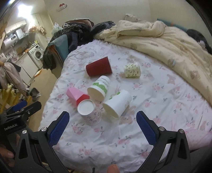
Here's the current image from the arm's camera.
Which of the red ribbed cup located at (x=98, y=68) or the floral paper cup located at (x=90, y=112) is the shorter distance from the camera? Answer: the floral paper cup
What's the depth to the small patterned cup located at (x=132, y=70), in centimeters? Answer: ~32.8 cm
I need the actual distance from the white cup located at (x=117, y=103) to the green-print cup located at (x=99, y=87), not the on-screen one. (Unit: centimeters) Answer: ~8.7 cm
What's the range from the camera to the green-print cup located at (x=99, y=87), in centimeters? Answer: ~27.9 cm
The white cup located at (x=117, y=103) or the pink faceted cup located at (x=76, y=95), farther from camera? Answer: the pink faceted cup
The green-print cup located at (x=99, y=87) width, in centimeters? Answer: ~6.2 cm
